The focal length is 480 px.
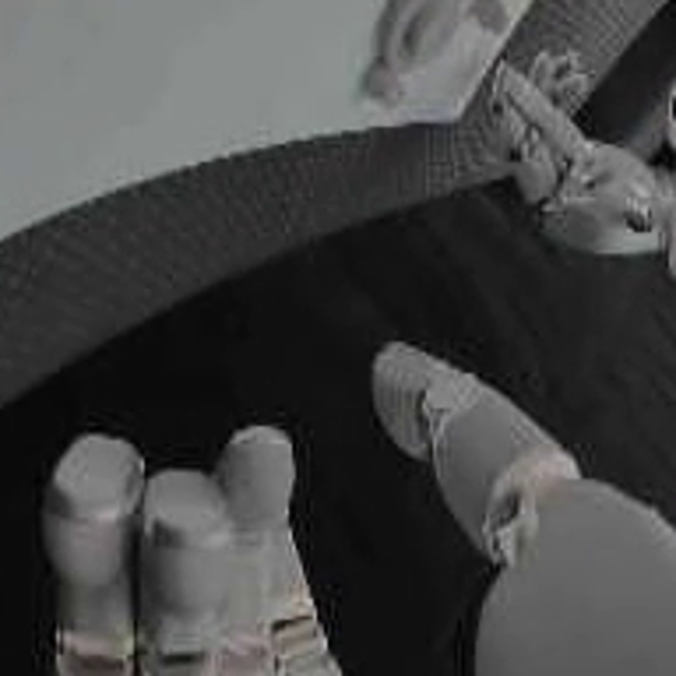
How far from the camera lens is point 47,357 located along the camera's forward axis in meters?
0.241

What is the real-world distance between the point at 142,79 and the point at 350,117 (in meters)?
0.157

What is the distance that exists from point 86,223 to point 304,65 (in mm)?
124

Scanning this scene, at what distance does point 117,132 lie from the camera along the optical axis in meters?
0.189

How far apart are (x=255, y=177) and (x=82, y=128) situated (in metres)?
0.125

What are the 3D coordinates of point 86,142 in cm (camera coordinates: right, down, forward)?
(-10.0, -6.8, 18.0)

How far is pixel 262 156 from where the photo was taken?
28.1cm

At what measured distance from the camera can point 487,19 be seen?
333mm

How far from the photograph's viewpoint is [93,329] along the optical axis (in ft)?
0.852

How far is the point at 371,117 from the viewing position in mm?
327

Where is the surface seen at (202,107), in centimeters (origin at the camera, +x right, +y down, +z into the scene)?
(-6.2, -8.8, 21.6)

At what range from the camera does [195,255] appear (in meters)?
0.294

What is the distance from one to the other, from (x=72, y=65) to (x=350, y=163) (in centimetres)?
23.2

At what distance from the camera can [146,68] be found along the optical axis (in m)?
0.178

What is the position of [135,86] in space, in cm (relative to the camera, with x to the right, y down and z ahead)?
(-8.0, -8.4, 18.1)

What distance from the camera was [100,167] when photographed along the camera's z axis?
194 mm
